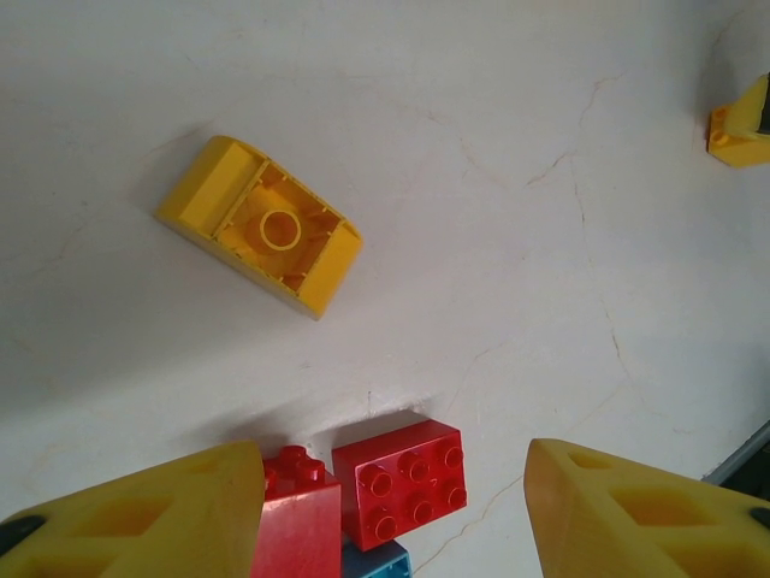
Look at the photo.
> gripper to the yellow lego at (236, 204): go left or go right?
[A] left [B] right
A
> How far must you still advance to be level with the red lego at (402, 478)?
[A] 2.2 inches [B] 4.4 inches
A
> find the forward offset of the yellow lego at (236, 204) from the fingertips along the approach axis
[A] 3.9 inches [B] 2.6 inches
B
> The yellow lego at (236, 204) relative to the end effector axis, up/down, as seen from the wrist camera?
[A] up by 1.3 inches [B] down by 1.3 inches
A
> how much to move the arm left or right and up or down so it lines up with the red lego at (402, 478)
[A] right by 0.2 inches and up by 2.6 inches [B] right by 0.2 inches and down by 2.6 inches
B
